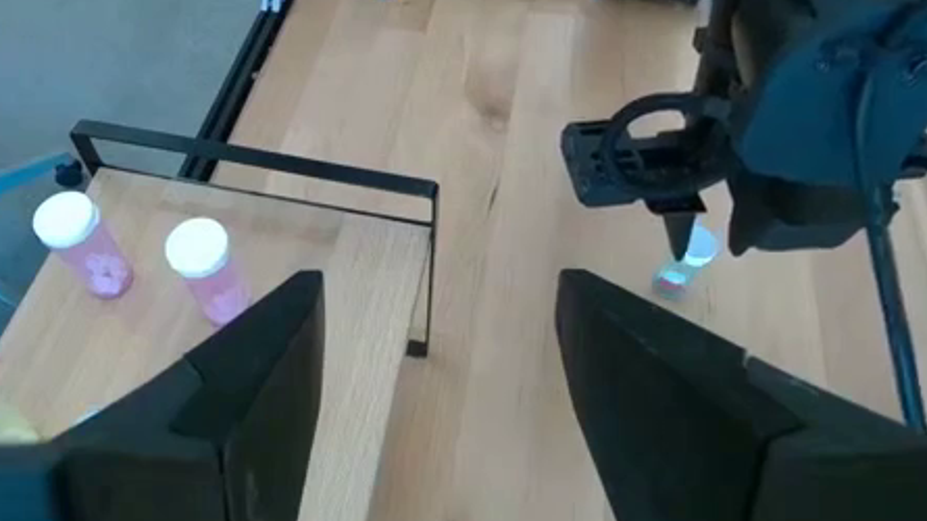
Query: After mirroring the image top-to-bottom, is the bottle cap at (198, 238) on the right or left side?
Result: left
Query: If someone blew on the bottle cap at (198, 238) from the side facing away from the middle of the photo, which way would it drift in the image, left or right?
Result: right
